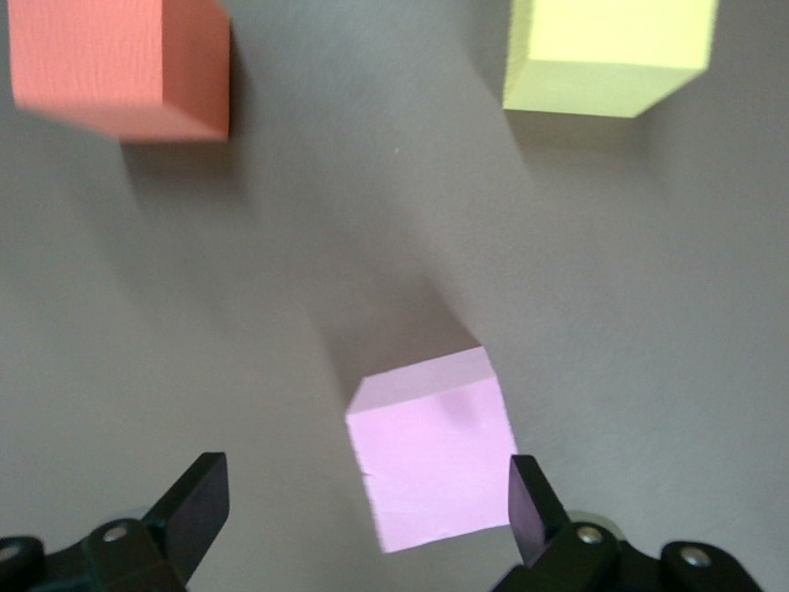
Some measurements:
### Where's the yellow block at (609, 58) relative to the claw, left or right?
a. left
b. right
b

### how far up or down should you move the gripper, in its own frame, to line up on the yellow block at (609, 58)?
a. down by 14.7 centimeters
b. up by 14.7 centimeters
b

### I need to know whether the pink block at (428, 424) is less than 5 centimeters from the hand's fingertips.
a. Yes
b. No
a

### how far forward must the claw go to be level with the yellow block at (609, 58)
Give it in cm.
1.5 centimeters

